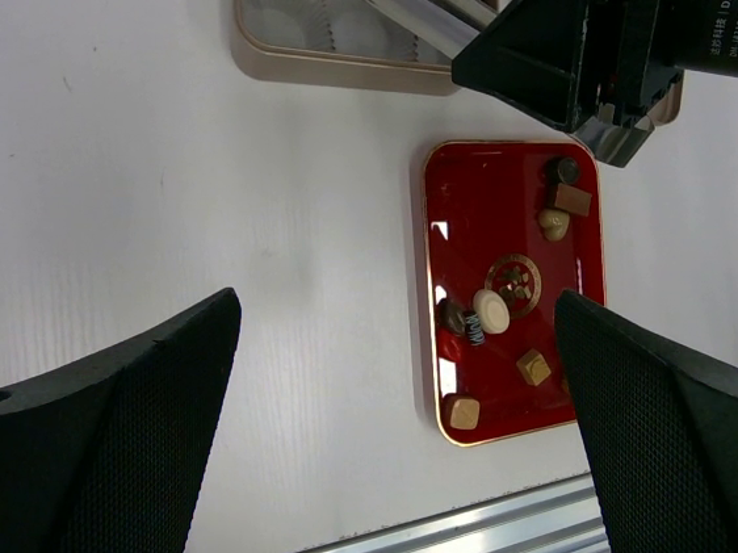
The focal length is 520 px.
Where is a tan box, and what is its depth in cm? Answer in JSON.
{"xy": [265, 62], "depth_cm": 33.5}
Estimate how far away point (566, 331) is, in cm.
14.1
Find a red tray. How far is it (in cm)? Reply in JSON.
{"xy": [483, 187], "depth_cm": 42.7}
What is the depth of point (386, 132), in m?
0.40
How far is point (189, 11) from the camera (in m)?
0.35
